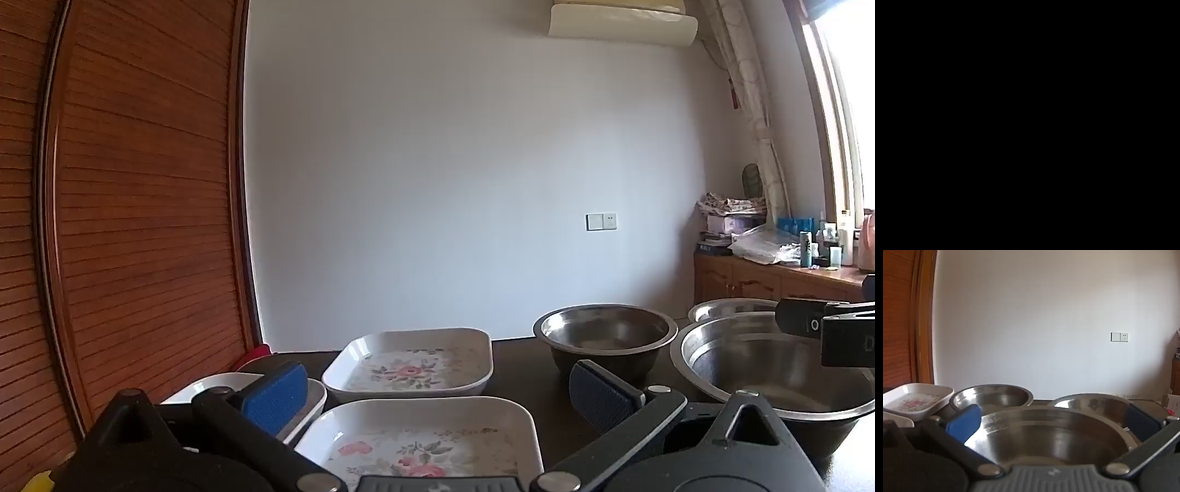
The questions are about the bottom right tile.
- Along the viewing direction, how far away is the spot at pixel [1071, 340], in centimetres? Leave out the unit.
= 187.2
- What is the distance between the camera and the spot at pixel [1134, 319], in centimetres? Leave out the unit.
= 172.0
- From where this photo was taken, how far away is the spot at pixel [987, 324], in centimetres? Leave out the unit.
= 199.1
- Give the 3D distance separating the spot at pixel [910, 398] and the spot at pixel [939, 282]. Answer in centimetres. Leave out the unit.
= 202.2
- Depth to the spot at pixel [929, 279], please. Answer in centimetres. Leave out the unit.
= 188.2
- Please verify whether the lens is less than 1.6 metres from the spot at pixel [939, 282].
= Nope.
